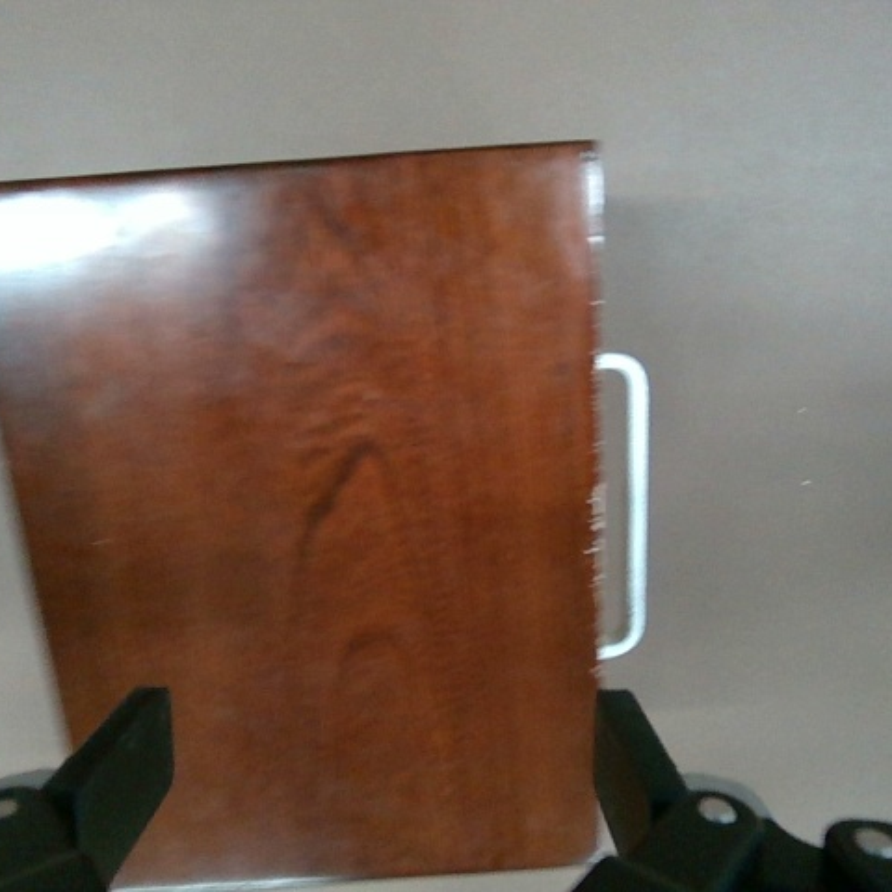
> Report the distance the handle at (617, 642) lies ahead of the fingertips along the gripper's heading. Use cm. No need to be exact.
39 centimeters
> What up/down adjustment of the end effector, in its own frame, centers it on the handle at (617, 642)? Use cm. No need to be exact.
12 centimeters down
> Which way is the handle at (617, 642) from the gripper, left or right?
right
